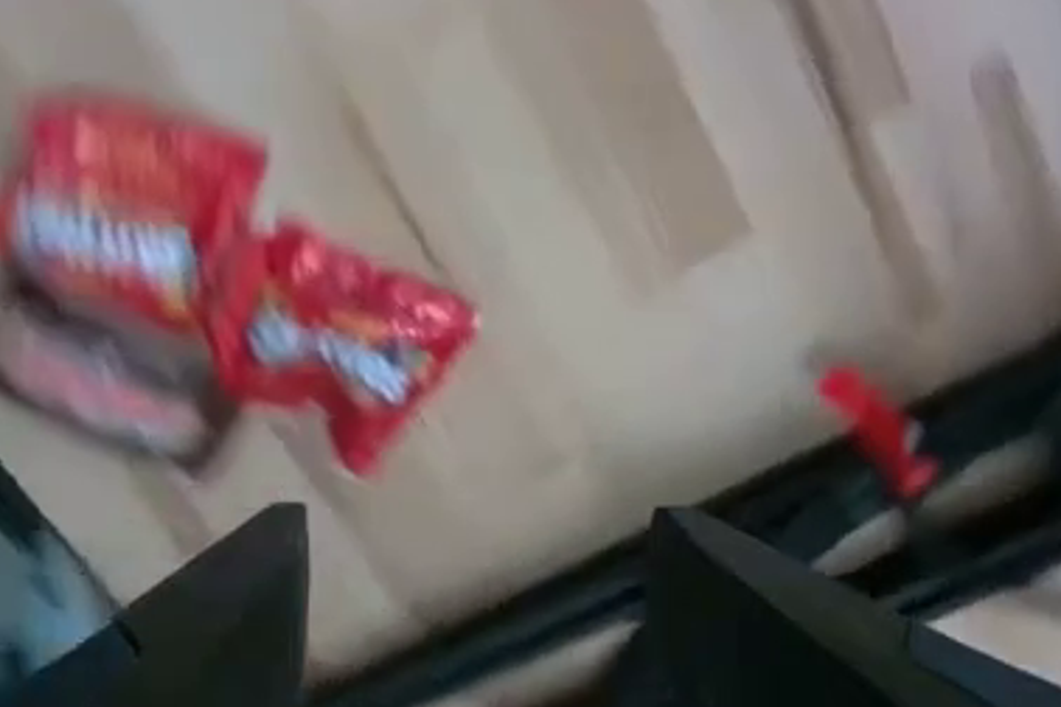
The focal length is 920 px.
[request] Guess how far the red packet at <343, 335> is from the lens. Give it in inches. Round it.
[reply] ~12 inches
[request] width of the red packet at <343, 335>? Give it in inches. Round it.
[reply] ~3 inches
